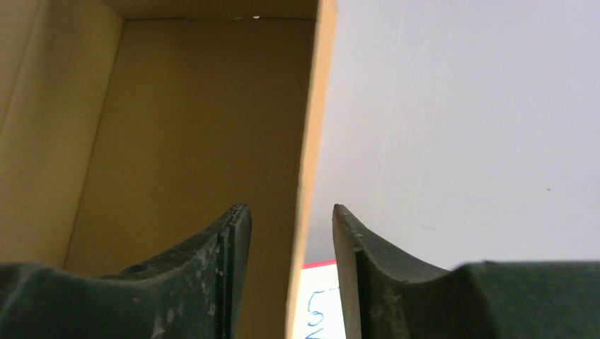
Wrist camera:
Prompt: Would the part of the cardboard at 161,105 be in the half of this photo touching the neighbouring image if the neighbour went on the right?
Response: no

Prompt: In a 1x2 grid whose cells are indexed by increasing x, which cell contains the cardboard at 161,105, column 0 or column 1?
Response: column 0

